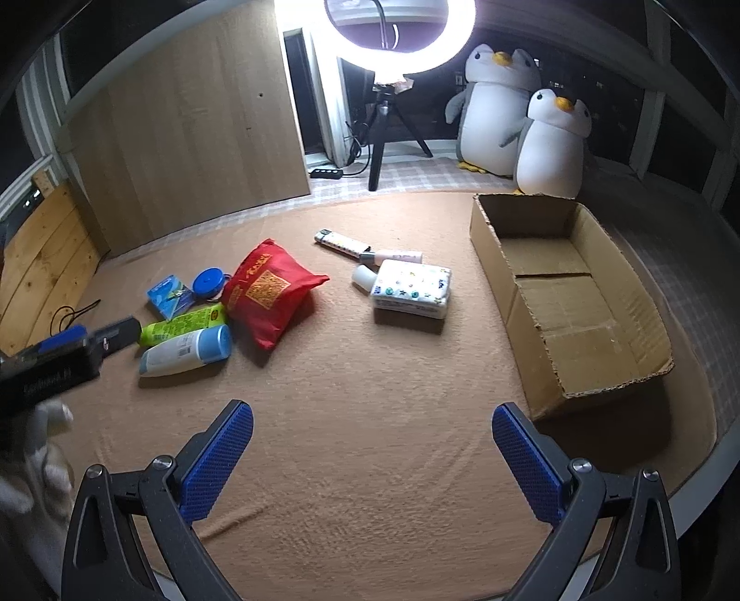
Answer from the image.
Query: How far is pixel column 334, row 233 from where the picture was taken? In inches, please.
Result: 14.7 in.
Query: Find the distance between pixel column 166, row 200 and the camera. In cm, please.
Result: 43.4 cm.
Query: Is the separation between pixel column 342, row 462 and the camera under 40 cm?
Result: Yes.
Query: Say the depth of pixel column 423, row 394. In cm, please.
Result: 24.3 cm.
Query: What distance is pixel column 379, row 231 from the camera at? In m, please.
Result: 0.381 m.
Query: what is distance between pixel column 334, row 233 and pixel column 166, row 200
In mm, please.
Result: 395 mm.
